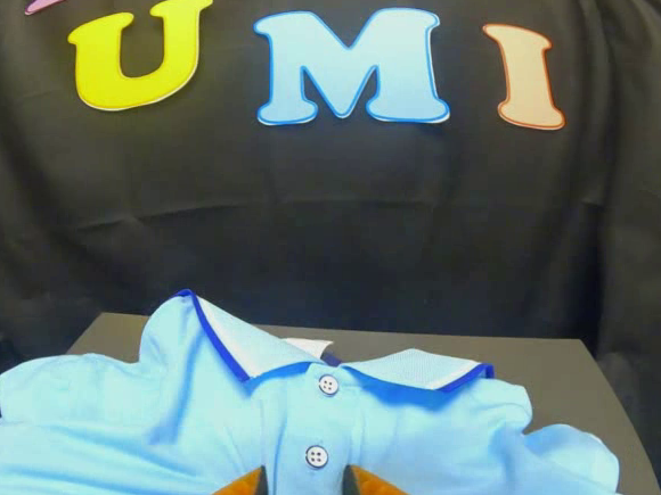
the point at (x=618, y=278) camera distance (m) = 0.602
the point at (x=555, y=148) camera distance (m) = 0.644
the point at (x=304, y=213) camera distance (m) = 0.747
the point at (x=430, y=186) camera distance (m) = 0.704
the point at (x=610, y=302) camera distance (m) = 0.615
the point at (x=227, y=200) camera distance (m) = 0.740
